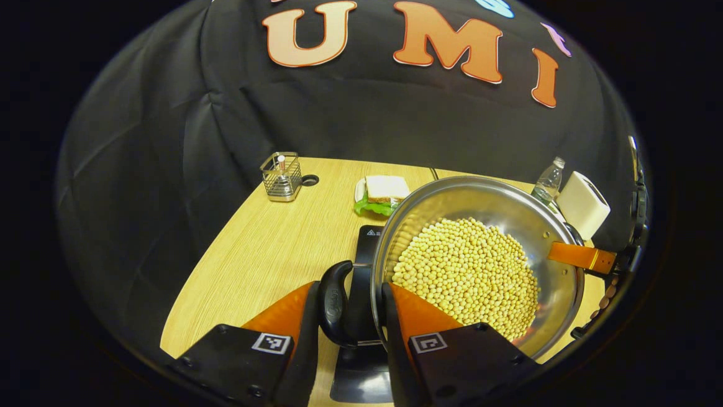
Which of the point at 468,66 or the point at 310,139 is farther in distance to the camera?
the point at 310,139

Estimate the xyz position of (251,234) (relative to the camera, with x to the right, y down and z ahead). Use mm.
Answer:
(-249, 83, 401)

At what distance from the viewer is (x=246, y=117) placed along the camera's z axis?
58.0 cm

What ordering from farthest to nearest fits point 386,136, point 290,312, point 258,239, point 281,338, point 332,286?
point 386,136 > point 258,239 > point 332,286 > point 290,312 > point 281,338

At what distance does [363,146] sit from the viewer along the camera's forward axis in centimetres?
67.8

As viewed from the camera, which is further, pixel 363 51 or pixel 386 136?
pixel 386 136

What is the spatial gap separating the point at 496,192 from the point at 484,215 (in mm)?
43

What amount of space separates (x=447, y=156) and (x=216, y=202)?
88.8 centimetres

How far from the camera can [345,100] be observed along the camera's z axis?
1.803 ft

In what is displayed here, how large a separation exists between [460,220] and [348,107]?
52.1 centimetres

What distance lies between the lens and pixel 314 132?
0.646 metres

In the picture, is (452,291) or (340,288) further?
(452,291)

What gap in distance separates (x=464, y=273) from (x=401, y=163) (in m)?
0.581

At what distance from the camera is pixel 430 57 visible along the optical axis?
407 millimetres

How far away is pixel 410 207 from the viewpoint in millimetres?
203

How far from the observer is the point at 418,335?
7.3cm

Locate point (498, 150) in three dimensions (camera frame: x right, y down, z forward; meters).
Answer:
(0.519, -0.219, 0.589)

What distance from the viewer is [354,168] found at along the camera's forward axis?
66.9 centimetres

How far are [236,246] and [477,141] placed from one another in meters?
0.816

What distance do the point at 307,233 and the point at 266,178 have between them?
0.629 feet

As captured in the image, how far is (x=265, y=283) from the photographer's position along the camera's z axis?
0.308 metres

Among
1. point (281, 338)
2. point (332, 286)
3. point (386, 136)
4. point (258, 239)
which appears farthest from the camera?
point (386, 136)

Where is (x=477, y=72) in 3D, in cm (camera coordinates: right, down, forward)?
(38.0, -45.9, 40.8)
